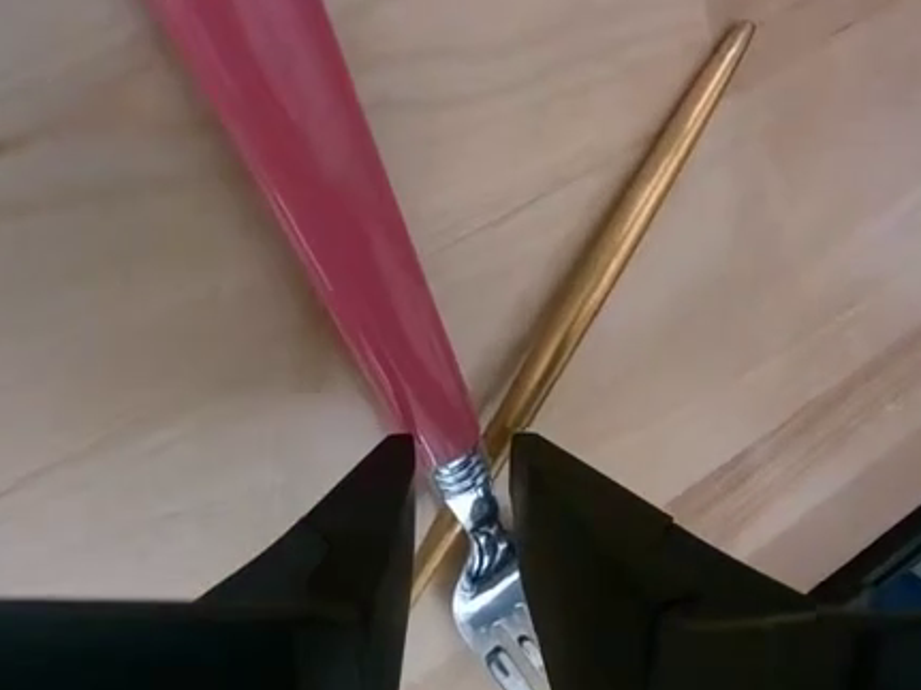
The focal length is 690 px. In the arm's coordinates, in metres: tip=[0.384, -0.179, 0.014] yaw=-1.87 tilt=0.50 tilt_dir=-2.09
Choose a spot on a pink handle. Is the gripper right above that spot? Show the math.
Pink handle: pixel (233, 1)
Where the gripper would land: (426, 428)
Error right in the picture ≈ -0.024 m
Error up in the picture ≈ 0.066 m
Picture right, in the arm's axes = (cos(yaw), sin(yaw)) = (cos(-1.87), sin(-1.87)) = (-0.295, -0.956)
Picture up, in the arm's axes = (-sin(yaw), cos(yaw)) = (0.956, -0.295)
Move = error right * picture right + error up * picture up = -0.024 * (-0.295, -0.956) + 0.066 * (0.956, -0.295) = (0.070, 0.003) m
New position = tip + move = (0.384, -0.179) + (0.070, 0.003) = (0.454, -0.176) m
Length of the move = sqrt(0.070^2 + 0.003^2) = 0.070 m
Lined up (within 0.02 m)? 0.070 >= 0.02, so no
